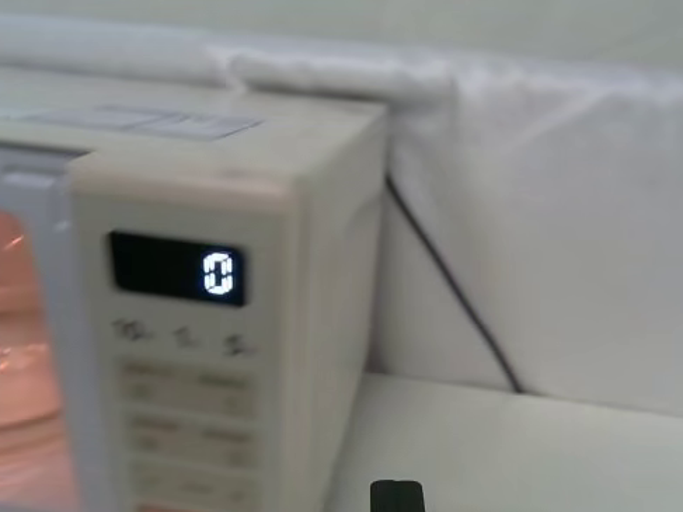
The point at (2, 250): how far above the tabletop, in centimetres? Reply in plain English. Measured up from the tabletop, the point at (2, 250) is at 8.9 cm.
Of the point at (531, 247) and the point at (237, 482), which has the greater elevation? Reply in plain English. Of the point at (531, 247) and the point at (237, 482), the point at (531, 247) is higher.
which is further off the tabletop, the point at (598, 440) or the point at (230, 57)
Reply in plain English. Of the point at (598, 440) and the point at (230, 57), the point at (230, 57) is higher.
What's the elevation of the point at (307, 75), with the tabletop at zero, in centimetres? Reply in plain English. Measured up from the tabletop, the point at (307, 75) is at 27.3 cm.
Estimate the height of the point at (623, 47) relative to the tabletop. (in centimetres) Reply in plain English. Measured up from the tabletop, the point at (623, 47) is at 31.6 cm.
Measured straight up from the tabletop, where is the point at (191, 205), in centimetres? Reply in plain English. The point at (191, 205) is 24.4 cm above the tabletop.
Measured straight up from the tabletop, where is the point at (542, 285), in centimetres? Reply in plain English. The point at (542, 285) is 11.8 cm above the tabletop.
